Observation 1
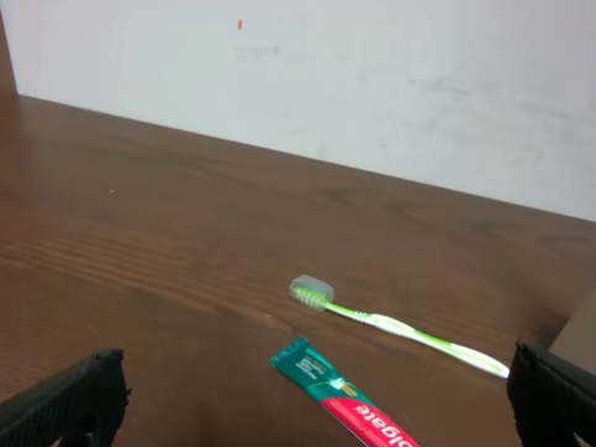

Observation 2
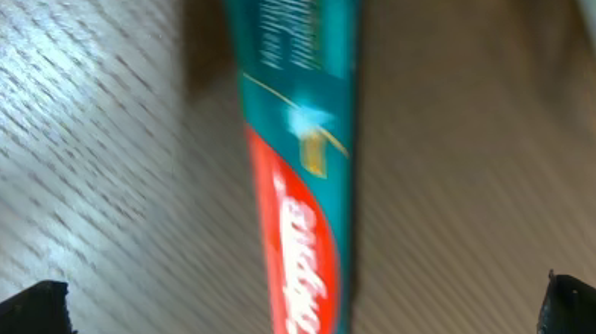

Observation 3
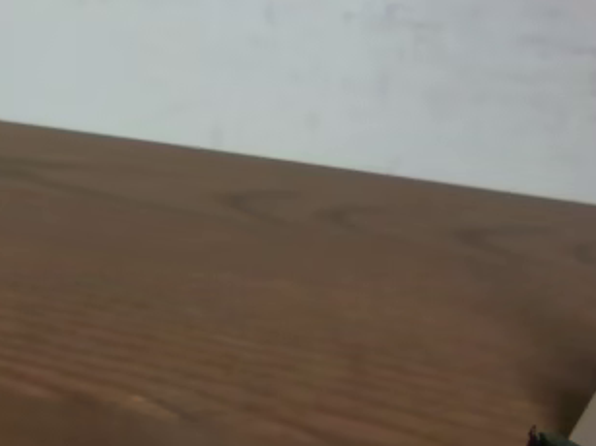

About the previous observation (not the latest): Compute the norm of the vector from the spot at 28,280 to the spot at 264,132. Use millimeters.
89 millimeters

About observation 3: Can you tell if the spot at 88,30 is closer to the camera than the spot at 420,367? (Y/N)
N

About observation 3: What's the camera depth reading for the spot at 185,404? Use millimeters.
327 millimeters

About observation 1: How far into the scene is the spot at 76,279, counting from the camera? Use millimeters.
338 millimeters

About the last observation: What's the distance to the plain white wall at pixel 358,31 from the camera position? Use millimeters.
570 millimeters

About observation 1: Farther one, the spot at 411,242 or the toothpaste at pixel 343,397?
the spot at 411,242

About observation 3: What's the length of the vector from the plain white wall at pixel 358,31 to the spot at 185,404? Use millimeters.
375 millimeters

